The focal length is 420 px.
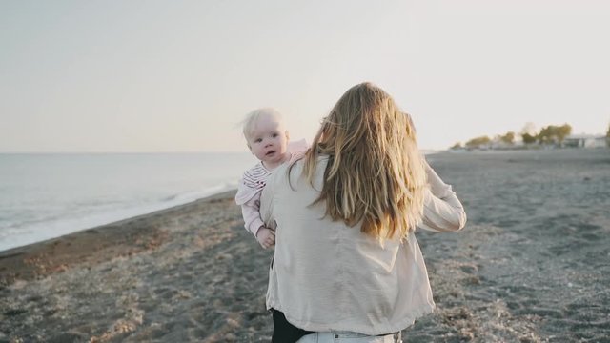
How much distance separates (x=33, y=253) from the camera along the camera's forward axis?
10336 millimetres

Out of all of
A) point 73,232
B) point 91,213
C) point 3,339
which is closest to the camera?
point 3,339

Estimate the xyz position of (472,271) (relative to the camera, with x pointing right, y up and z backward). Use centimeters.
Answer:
(232, -138, -586)

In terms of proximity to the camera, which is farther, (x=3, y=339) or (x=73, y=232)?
(x=73, y=232)

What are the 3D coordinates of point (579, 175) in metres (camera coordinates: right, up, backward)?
(10.48, -0.16, -16.12)

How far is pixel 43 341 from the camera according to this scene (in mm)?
5059

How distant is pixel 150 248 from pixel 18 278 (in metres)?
2.66

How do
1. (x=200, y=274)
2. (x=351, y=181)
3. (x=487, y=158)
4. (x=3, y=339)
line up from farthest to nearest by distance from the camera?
(x=487, y=158) → (x=200, y=274) → (x=3, y=339) → (x=351, y=181)

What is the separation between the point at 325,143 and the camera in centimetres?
158

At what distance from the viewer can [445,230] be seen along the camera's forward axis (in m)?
1.76

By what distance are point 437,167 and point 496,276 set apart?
26.4m

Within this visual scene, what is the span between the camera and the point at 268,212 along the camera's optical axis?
1.77 meters

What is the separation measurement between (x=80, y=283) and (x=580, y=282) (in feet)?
25.1

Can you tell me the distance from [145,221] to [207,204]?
401 cm

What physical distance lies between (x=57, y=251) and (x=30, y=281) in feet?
9.23

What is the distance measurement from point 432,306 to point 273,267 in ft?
2.18

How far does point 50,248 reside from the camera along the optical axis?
10930 millimetres

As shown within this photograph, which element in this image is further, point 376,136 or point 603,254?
point 603,254

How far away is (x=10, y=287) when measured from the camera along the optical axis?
25.1 ft

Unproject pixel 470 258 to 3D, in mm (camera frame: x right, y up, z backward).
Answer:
(2508, -1323, -6414)

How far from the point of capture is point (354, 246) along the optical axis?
5.05 ft

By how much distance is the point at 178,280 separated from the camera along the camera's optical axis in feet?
22.6

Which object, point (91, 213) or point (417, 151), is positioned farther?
point (91, 213)
